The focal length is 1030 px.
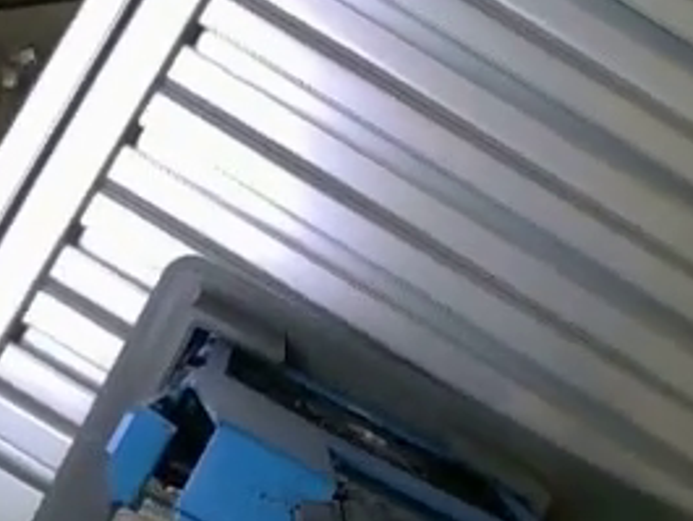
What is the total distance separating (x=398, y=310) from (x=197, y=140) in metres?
0.090

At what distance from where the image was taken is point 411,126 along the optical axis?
350 millimetres

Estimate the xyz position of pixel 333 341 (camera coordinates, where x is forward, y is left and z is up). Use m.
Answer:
(0.350, 0.005, -0.027)

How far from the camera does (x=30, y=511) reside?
0.351 meters

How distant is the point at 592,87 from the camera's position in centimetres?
35.2

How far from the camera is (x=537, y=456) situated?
14.04 inches

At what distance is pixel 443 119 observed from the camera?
351 mm

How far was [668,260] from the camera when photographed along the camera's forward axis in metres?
0.357

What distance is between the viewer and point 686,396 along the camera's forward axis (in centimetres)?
36.0

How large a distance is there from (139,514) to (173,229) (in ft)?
0.313

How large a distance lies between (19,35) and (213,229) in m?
0.847

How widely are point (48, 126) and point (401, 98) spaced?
0.121 m

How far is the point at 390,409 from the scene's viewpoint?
0.347 meters

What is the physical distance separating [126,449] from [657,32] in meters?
0.243

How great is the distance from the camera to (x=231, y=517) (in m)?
0.193

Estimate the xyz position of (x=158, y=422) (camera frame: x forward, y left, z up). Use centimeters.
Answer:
(19.3, 3.6, -3.1)

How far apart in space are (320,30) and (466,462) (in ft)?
0.492

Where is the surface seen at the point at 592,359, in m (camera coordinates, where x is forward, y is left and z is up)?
(0.358, -0.083, -0.034)
